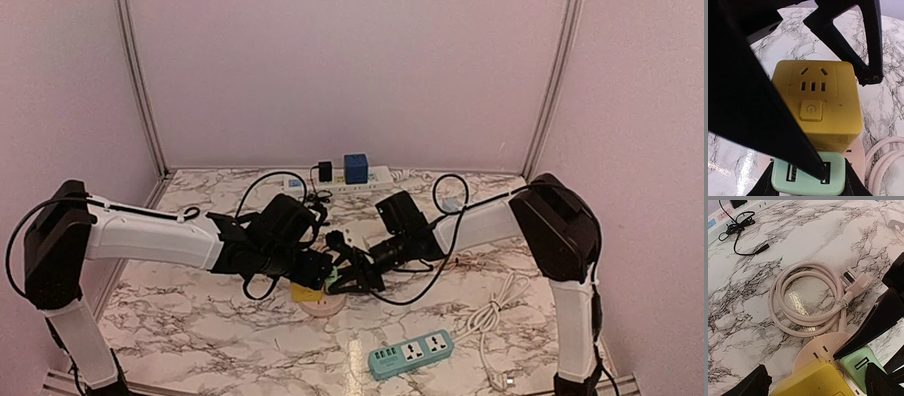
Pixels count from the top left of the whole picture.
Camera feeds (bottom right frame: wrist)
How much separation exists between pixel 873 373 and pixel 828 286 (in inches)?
5.65

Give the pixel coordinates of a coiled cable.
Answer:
(805, 296)

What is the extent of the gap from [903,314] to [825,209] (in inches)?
11.02

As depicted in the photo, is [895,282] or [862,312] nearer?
[895,282]

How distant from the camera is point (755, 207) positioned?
250mm

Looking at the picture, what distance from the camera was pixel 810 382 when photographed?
8.3cm

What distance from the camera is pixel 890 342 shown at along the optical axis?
16.8 centimetres

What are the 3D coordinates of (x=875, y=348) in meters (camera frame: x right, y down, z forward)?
(0.097, 0.071, 0.167)

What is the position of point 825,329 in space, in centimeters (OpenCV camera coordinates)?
(2.6, 4.1, 17.8)

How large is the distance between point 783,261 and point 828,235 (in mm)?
96

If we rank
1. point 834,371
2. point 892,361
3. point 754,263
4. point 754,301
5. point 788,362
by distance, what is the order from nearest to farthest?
point 834,371, point 892,361, point 788,362, point 754,301, point 754,263

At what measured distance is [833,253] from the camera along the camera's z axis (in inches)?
8.66

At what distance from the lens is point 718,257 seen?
231 mm

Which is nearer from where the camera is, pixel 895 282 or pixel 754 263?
pixel 895 282

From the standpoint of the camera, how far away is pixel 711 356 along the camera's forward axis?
17.0cm

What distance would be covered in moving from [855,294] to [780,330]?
0.117 m

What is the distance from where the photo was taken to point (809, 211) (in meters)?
0.262

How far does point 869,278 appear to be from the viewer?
20.3 centimetres
